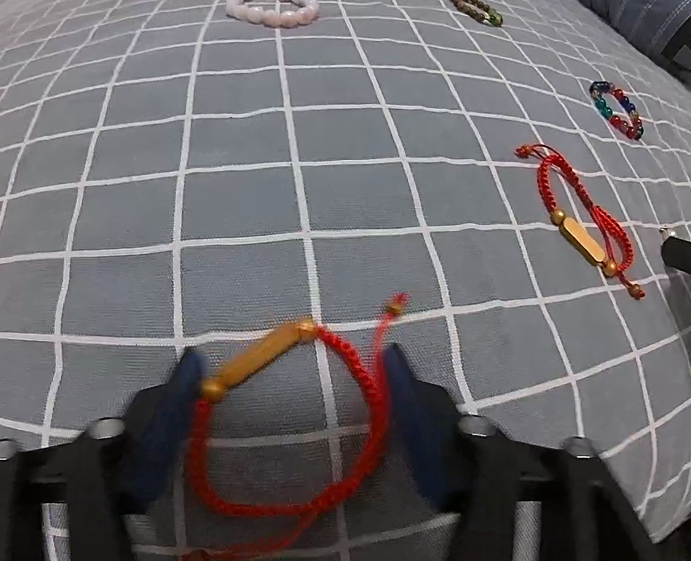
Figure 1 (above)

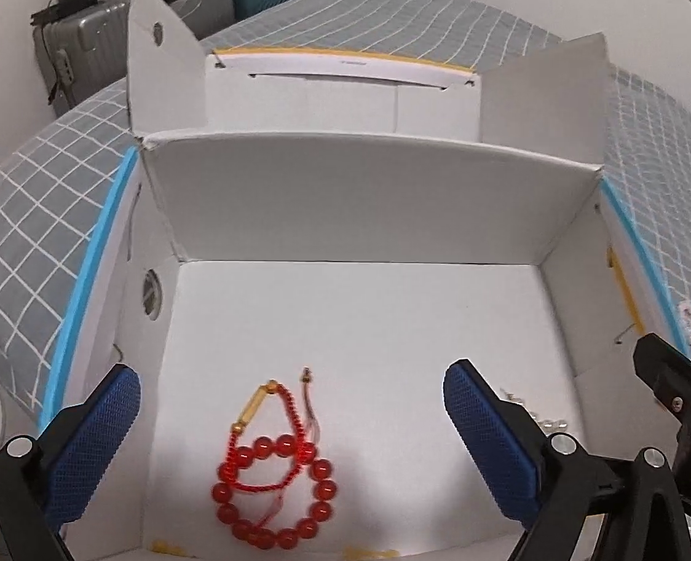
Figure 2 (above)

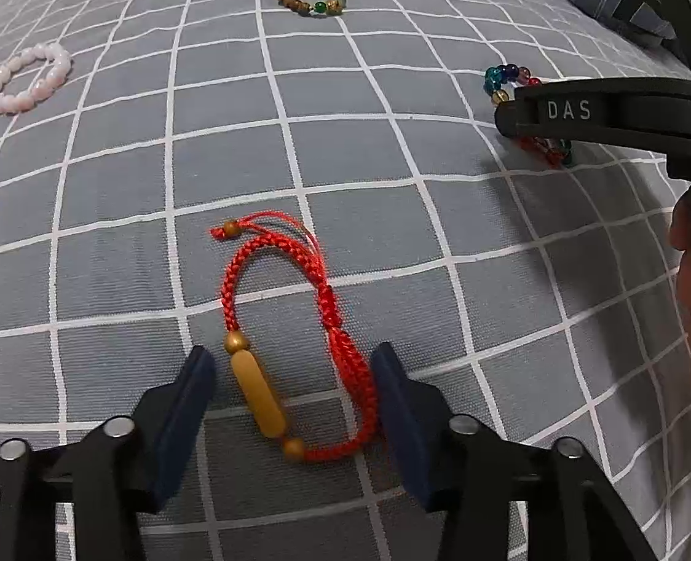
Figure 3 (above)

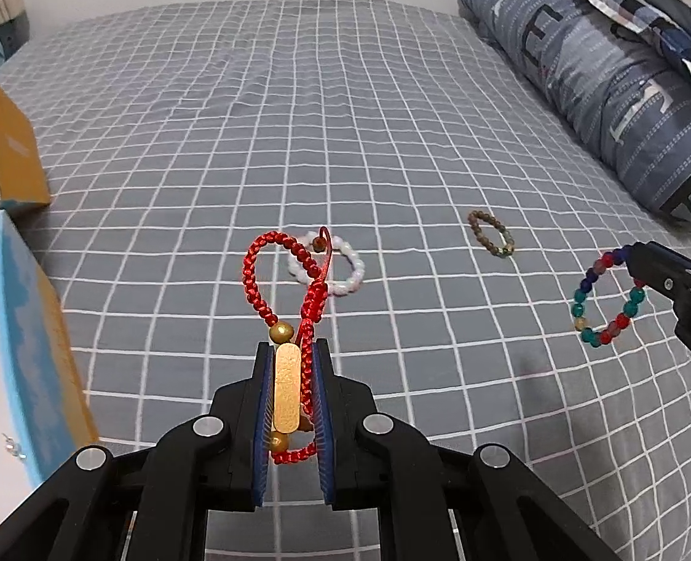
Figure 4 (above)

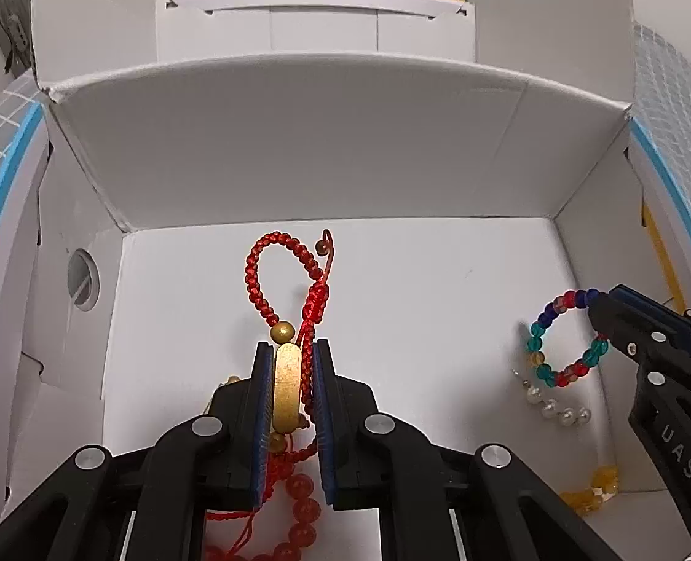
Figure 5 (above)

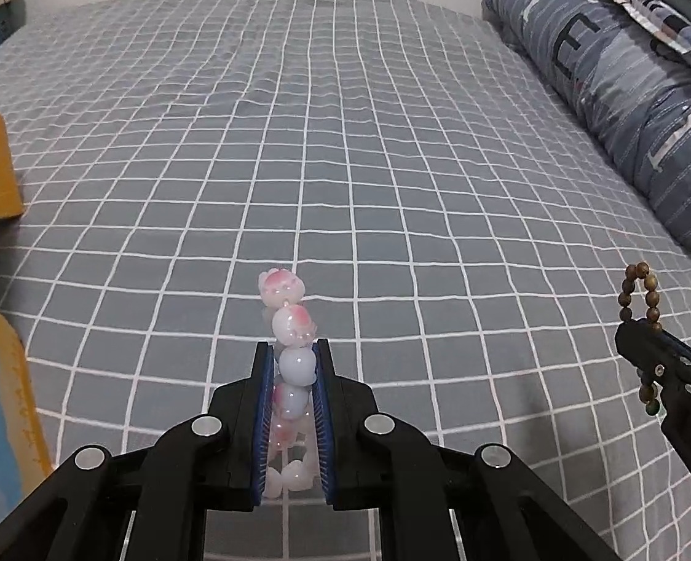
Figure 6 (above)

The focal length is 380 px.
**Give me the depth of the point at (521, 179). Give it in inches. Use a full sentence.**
The point at (521, 179) has a depth from the camera of 18.0 inches.

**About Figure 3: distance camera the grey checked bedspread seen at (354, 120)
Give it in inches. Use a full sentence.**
Relative to the camera, the grey checked bedspread seen at (354, 120) sits at a depth of 6.2 inches.

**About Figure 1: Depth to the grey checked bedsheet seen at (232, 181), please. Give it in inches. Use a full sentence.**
The depth of the grey checked bedsheet seen at (232, 181) is 5.8 inches.

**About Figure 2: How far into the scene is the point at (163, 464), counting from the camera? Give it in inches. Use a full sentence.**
Looking through the camera, the point at (163, 464) is about 7.8 inches away.

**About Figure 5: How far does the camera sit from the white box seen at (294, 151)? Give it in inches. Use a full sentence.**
From the lens, the white box seen at (294, 151) is about 7.3 inches away.

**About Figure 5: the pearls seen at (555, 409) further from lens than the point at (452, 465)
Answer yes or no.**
Yes

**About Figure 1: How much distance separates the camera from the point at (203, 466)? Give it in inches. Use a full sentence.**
The point at (203, 466) is at a depth of 3.8 inches.

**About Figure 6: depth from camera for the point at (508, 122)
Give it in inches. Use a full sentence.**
The camera is separated from the point at (508, 122) by 22.4 inches.

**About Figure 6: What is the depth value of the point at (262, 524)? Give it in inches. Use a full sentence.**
The z-distance from the camera to the point at (262, 524) is 7.1 inches.

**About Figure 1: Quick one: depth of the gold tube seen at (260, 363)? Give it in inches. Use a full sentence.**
Along the camera's viewing axis, the gold tube seen at (260, 363) is 4.5 inches out.

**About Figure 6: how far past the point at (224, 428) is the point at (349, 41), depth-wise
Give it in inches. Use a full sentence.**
The camera's distance to the point at (349, 41) is greater than its distance to the point at (224, 428) by 23.4 inches.

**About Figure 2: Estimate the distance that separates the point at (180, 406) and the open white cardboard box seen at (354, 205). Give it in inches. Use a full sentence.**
The point at (180, 406) and the open white cardboard box seen at (354, 205) are 7.0 inches apart.

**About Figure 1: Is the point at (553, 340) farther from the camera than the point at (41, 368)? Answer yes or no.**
Yes

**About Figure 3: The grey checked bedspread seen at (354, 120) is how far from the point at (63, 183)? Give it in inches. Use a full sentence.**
The 3D distance between the point at (63, 183) and the grey checked bedspread seen at (354, 120) comes to 5.2 inches.

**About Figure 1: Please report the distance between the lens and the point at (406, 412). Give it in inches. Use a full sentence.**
The camera sees the point at (406, 412) at a depth of 3.6 inches.

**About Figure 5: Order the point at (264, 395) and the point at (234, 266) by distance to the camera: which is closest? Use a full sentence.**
In the depth comparison of the point at (264, 395) and the point at (234, 266), the closer one is the point at (264, 395).

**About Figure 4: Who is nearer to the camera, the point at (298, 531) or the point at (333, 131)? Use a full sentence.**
Looking at the point at (298, 531) and the point at (333, 131), the camera sits closer to the point at (298, 531).

